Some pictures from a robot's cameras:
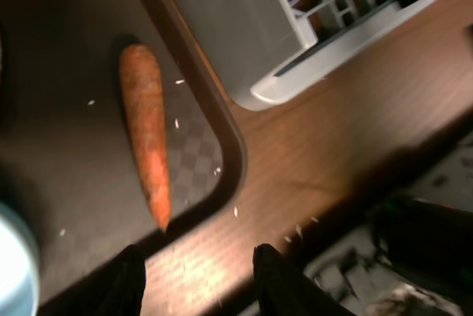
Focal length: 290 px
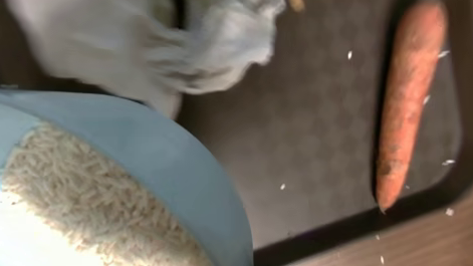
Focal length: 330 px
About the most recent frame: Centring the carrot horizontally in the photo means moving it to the left.
